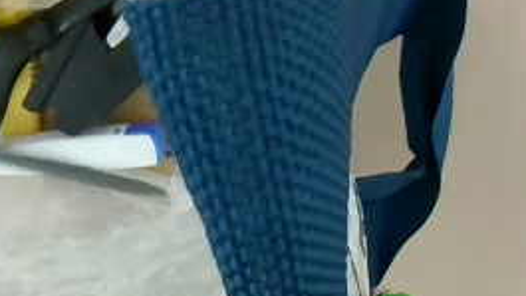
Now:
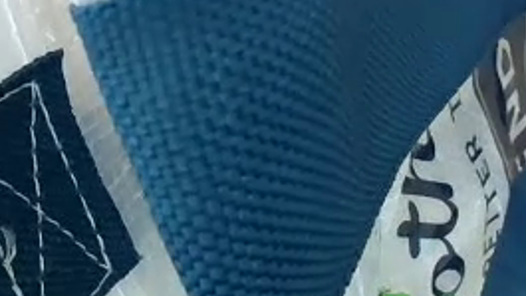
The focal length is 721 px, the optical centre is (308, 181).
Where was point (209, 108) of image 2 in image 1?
moved
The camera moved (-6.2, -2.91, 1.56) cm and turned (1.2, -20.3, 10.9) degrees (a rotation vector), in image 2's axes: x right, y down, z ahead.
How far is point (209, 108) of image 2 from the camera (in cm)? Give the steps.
In image 1: it moved, so can't triangulate
Depth by eye ≈ 6.9 cm
